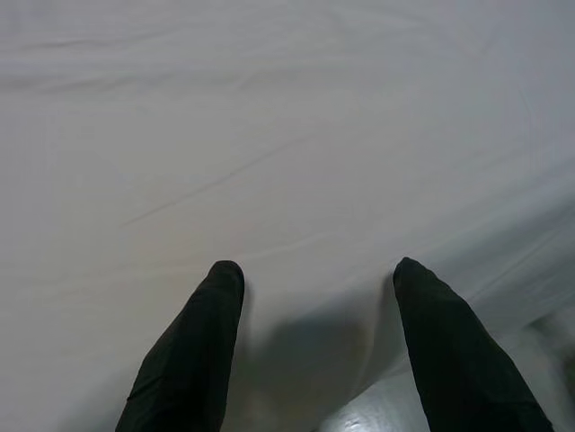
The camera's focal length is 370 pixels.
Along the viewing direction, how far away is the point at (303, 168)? approximately 16.2 cm
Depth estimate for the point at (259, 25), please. approximately 21.7 cm
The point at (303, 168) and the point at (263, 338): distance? approximately 7.7 cm
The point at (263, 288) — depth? approximately 13.2 cm
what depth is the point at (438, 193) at approximately 15.2 cm
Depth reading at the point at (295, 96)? approximately 18.6 cm
